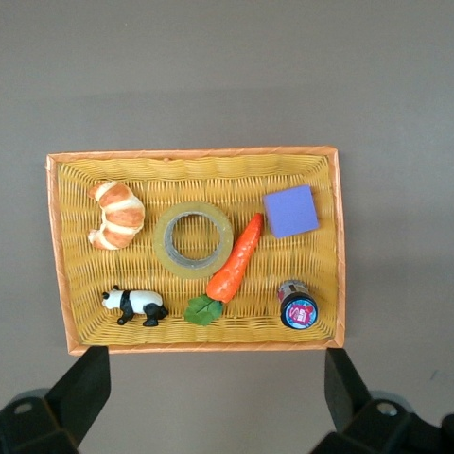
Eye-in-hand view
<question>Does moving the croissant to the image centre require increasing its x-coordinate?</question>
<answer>yes</answer>
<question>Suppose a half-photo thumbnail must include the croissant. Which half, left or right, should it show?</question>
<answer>left</answer>
